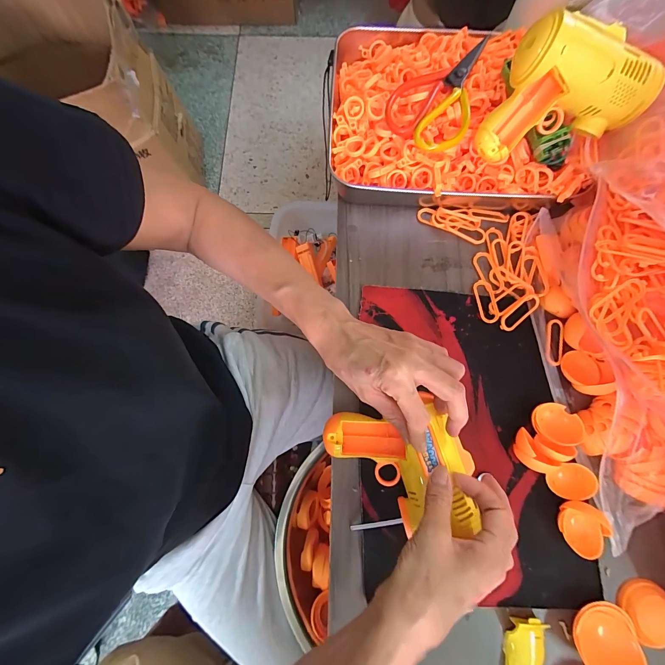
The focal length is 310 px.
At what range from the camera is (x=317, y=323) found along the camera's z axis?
285 millimetres

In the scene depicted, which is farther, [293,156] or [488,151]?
[293,156]

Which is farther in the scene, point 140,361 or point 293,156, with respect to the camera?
point 293,156

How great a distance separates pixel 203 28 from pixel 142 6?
274 mm

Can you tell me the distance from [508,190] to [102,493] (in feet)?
1.49

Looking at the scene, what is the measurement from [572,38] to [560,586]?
1.631ft

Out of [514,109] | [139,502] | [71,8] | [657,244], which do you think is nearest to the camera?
[139,502]

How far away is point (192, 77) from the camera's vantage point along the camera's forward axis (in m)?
1.31

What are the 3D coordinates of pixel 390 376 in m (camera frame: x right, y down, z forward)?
(0.046, 0.034, 0.246)

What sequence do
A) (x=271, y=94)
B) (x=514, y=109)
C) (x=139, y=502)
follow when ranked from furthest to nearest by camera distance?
(x=271, y=94) > (x=514, y=109) > (x=139, y=502)

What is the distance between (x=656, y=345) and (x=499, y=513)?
20.2cm

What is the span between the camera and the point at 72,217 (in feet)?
0.61

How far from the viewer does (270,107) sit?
51.86 inches

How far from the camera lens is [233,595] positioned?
422 mm

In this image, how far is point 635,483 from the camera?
30.3 cm

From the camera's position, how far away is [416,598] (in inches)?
7.72

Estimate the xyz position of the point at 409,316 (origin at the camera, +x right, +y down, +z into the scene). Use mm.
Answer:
(91, -19, 372)

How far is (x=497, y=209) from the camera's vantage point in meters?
0.40

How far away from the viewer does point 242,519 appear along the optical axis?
1.452 ft

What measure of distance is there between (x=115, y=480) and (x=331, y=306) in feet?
0.68

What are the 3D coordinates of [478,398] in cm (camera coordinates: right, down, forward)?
(16.1, 7.2, 34.6)

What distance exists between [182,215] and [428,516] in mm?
325

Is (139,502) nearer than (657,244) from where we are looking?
Yes
